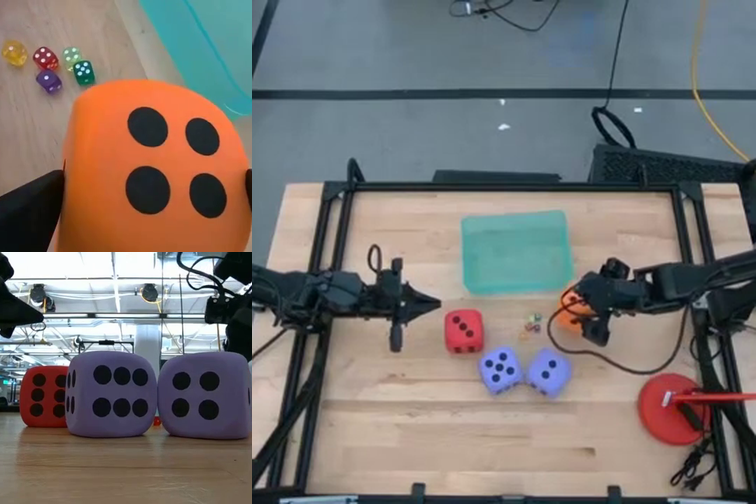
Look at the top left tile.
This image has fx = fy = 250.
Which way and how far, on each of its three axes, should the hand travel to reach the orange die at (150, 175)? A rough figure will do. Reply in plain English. Seen from the gripper's frame, the fingertips reach the orange die at (150, 175) by moving 0 cm left, 1 cm up and 2 cm back.
